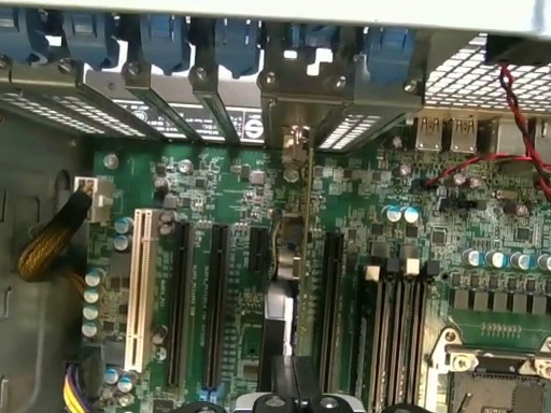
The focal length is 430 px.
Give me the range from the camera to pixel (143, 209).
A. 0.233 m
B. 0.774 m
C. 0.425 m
A. 0.233 m
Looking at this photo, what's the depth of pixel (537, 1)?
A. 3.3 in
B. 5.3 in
A. 3.3 in
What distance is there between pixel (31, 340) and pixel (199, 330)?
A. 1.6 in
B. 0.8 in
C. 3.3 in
C. 3.3 in
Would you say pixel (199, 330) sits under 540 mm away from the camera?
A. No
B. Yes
B. Yes
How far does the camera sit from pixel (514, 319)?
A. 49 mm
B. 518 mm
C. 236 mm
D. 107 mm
C. 236 mm
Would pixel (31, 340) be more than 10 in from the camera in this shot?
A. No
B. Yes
A. No
